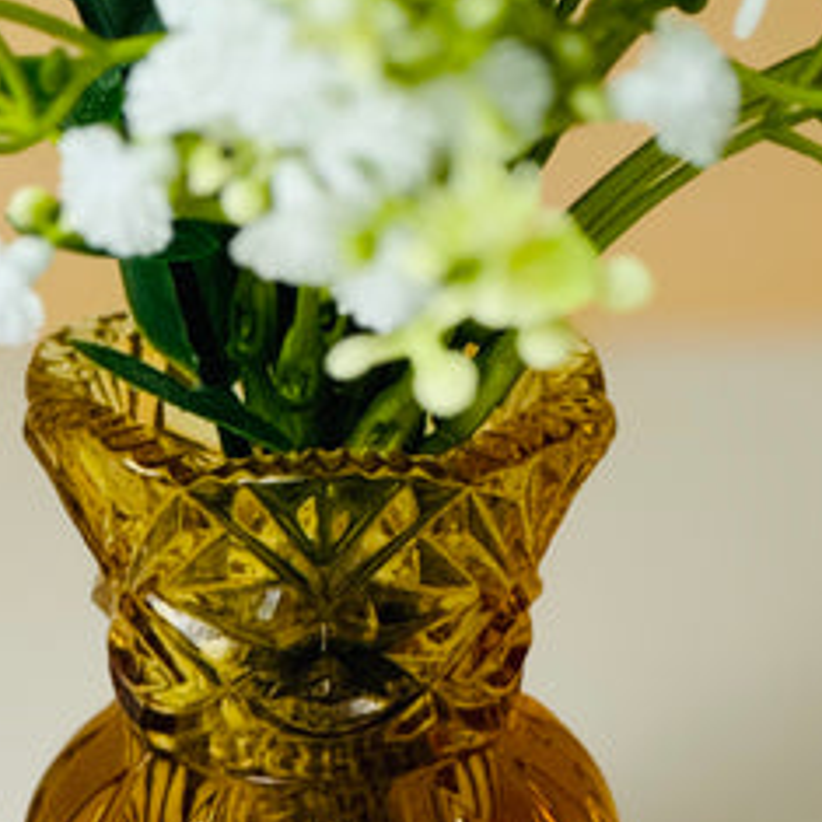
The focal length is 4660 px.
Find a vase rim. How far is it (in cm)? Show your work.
Position in the image: (194, 456)
Endpoints: (26, 393), (606, 435)
Span in pixels = √((606 − 26)² + (435 − 393)²) = 582 px
True span ≈ 6.7 cm
Distance from the camera = focal length × true span / span in pixels = 4660 × 6.7 / 582 = 53.6 cm
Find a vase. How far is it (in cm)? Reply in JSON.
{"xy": [316, 767], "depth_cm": 53.3}
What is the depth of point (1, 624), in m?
0.714
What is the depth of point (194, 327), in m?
0.517
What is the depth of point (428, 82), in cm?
42.1
